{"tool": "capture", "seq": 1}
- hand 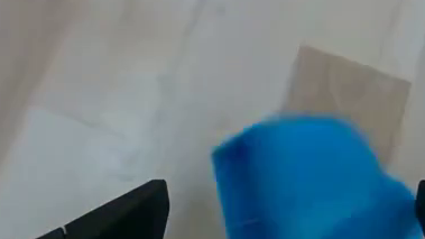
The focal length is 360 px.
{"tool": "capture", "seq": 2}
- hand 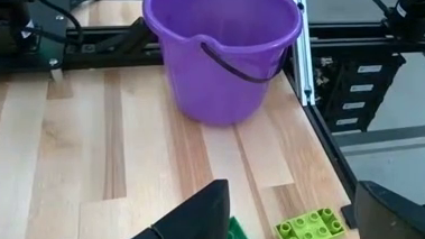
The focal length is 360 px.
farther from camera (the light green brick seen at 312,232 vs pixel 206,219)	The light green brick seen at 312,232.
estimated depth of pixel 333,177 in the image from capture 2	40.3cm.
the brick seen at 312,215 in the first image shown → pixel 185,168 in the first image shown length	5.3cm.
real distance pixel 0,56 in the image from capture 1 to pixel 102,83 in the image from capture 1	3.9cm.
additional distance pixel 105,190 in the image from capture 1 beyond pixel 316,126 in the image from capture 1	2.3cm.
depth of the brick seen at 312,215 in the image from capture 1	10.0cm.
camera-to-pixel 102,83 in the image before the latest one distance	14.4cm.
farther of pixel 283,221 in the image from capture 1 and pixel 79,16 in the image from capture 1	Pixel 79,16 in the image from capture 1.
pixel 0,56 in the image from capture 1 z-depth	14.9cm.
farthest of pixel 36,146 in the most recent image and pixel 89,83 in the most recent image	Pixel 89,83 in the most recent image.
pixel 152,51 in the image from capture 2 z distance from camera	53.0cm.
